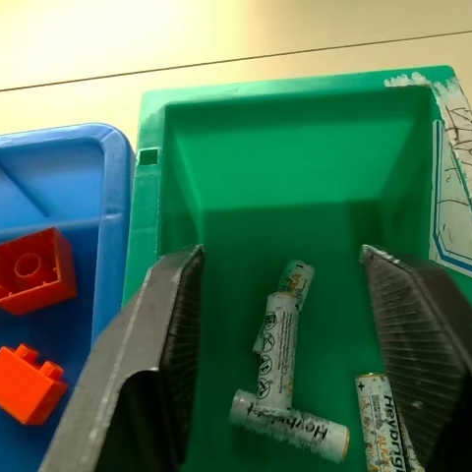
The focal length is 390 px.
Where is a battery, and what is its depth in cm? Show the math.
Pixel: (316, 435)
Edges: (232, 406), (347, 446)
Span in pixels = sqrt((347 - 232)^2 + (446 - 406)^2) = 122 px
Real span ≈ 4.8 cm
Distance from the camera = focal length * real span / span in pixels = 390 * 4.8 / 122 = 15.3 cm
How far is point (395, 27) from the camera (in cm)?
29.1
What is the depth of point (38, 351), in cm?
18.3
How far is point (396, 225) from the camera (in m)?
0.19
